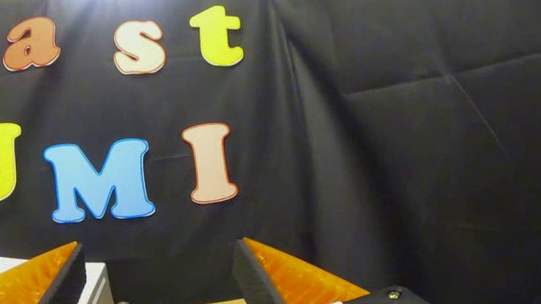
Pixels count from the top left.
Q1. Tell me the distance from the camera to the surface at <205, 67>. [inches] Reply in plain English.
A1. Depth: 42.7 in.

Q2. Say whether the surface at <24, 201> is located less than 23 in from the camera that shot this.
A2. No.

Q3. Give the depth of the surface at <122, 19> relative to the camera. [inches] Reply in plain English.
A3. About 37.0 in from the camera.

